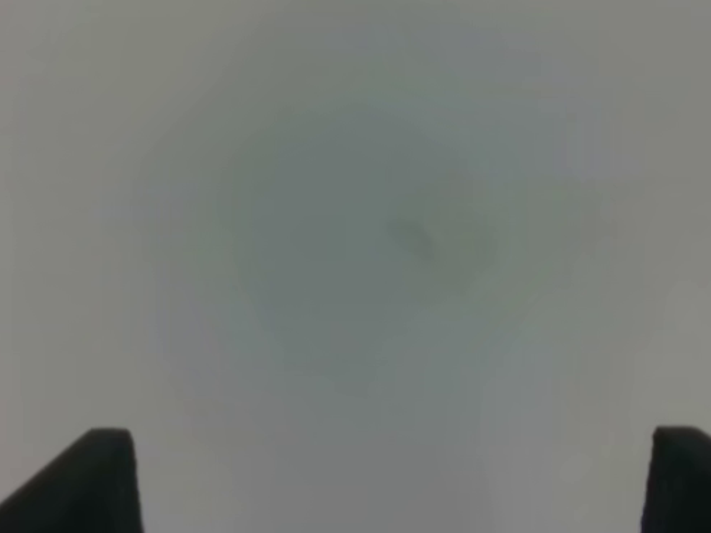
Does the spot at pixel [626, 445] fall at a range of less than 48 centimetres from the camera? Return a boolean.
true
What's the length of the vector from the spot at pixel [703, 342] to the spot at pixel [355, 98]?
I get 21.7 centimetres.
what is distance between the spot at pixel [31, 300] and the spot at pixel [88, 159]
Best guess: 8.7 centimetres.
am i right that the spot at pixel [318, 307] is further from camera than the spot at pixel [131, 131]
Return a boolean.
false
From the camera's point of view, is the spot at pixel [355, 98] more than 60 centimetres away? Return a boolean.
false
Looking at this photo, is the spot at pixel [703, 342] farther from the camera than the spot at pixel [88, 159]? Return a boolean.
false
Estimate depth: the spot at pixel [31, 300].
Somewhere near 42.1 centimetres.
